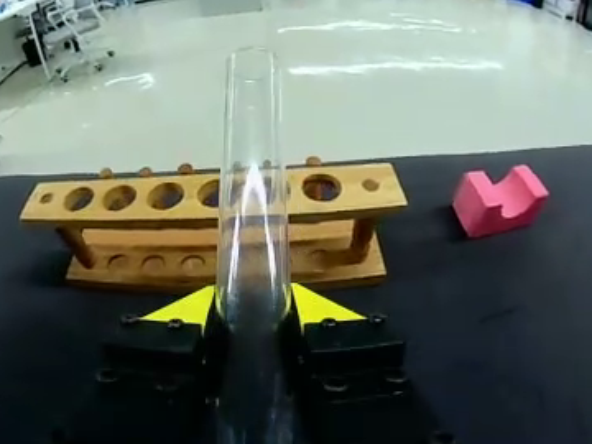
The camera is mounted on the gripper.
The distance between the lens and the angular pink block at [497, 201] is 247 mm.
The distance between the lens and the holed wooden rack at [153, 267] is 241 mm.
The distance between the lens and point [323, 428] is 68 mm.
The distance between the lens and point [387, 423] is 69 mm.
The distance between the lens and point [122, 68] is 2335 mm.
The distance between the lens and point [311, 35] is 2653 mm.
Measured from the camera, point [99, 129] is 1762 mm away.
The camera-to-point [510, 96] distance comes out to 2039 mm.
